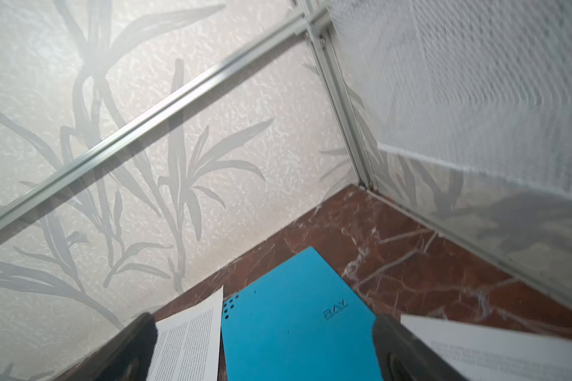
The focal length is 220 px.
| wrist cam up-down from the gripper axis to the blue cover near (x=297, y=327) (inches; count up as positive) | -9.7 |
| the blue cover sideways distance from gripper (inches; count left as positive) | -2.4 |
